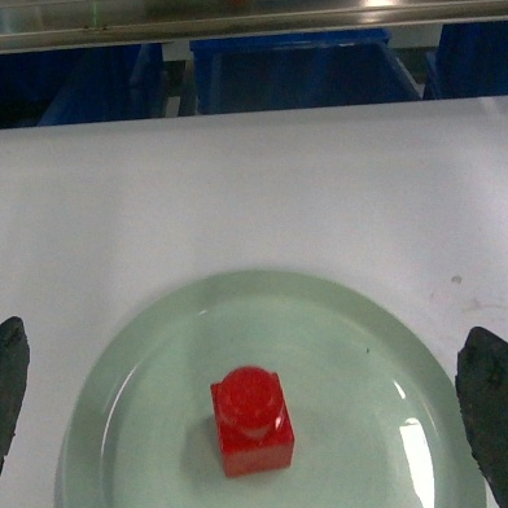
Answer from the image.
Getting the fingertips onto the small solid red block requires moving 0.5 inches to the right, 4.0 inches down and 2.3 inches forward.
